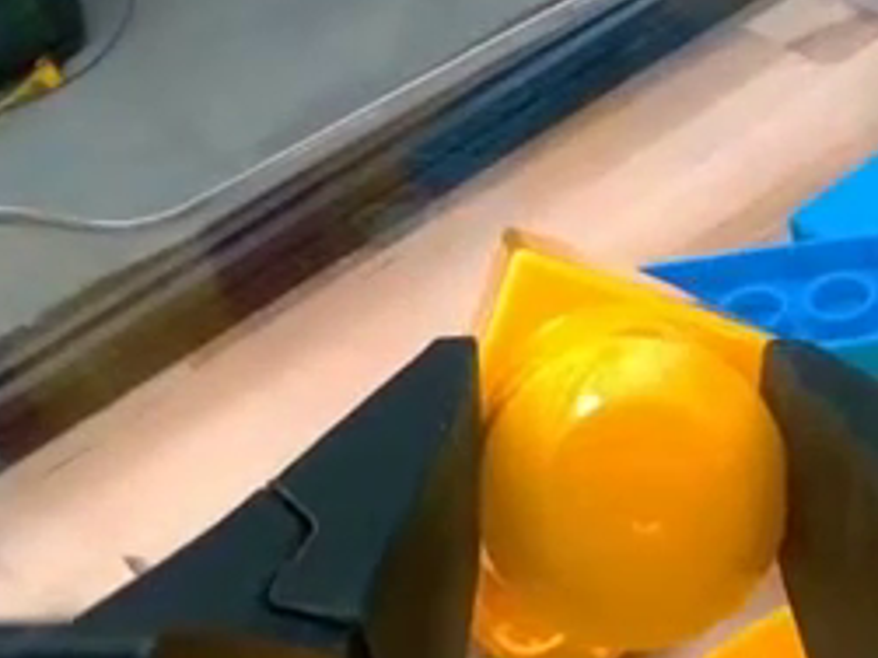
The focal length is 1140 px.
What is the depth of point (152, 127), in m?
2.324
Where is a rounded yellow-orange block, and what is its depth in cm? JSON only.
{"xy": [634, 453], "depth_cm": 9.3}
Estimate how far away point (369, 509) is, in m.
0.071
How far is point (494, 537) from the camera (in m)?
0.097
